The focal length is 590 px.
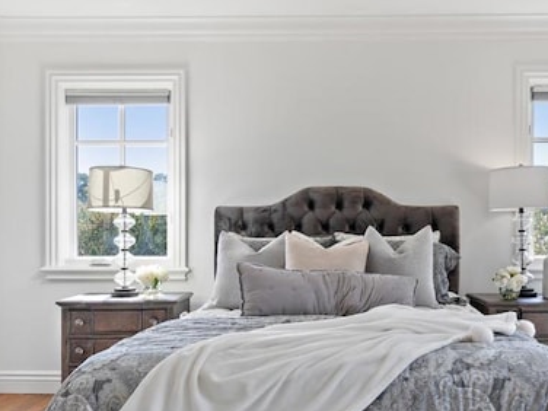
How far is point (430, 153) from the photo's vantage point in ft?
13.7

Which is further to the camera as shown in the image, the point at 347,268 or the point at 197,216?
the point at 197,216

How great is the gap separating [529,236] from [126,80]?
3.11m

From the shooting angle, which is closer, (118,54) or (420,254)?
(420,254)

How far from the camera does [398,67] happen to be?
422 centimetres

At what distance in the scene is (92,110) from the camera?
4575 millimetres

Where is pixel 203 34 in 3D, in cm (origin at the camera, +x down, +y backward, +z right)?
(-121, -435, -49)

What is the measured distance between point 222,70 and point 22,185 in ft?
5.42

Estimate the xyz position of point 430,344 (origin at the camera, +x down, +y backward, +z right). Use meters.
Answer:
(0.47, -1.96, 0.53)

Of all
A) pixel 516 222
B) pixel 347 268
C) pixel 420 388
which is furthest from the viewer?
pixel 516 222

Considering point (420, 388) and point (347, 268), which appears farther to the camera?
point (347, 268)

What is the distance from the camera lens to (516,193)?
370cm

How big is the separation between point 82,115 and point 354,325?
10.3 ft

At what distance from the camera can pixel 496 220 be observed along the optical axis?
4100 millimetres

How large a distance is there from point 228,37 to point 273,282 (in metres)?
2.12

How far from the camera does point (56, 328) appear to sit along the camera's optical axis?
435 centimetres

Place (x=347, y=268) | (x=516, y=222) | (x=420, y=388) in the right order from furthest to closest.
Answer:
(x=516, y=222) → (x=347, y=268) → (x=420, y=388)

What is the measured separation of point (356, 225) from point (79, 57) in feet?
7.64

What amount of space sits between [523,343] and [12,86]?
391cm

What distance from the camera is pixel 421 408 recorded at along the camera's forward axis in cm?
181

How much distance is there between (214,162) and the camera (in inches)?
170

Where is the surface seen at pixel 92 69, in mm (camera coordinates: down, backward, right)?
(-970, -4437, -1289)

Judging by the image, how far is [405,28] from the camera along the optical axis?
419 cm
